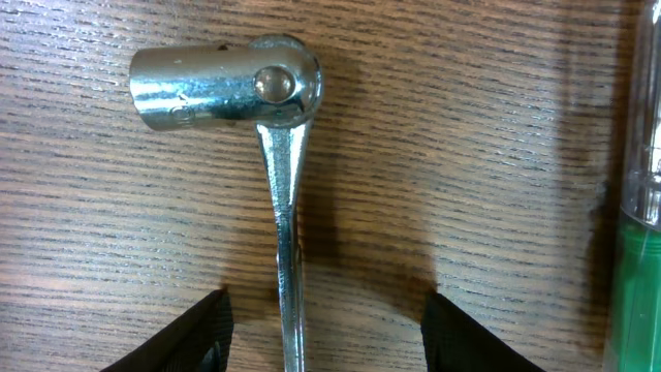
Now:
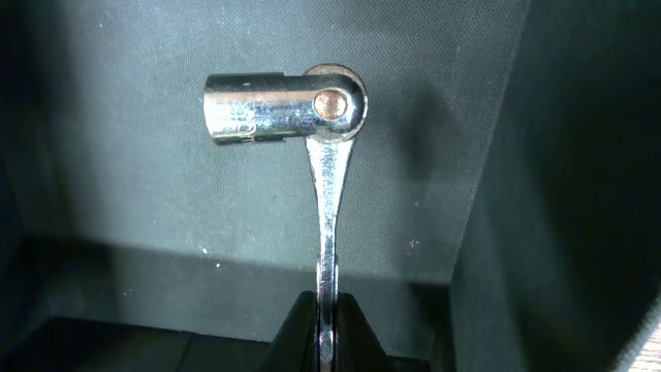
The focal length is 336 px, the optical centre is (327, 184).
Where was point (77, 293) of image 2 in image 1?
out of view
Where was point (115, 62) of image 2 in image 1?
out of view
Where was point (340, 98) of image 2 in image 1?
moved
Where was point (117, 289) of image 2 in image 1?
out of view
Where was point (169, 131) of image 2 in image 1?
out of view
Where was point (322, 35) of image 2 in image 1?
out of view
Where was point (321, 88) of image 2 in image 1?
moved
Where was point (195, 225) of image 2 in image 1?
out of view
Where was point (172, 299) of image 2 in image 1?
out of view
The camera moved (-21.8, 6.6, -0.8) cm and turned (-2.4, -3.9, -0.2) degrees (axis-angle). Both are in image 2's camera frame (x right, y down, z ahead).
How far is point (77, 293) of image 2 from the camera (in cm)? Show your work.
Match in image 1: out of view, so can't triangulate
Depth ≈ 16.4 cm
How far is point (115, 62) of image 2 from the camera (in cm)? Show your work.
Match in image 1: out of view, so can't triangulate
Depth ≈ 12.0 cm
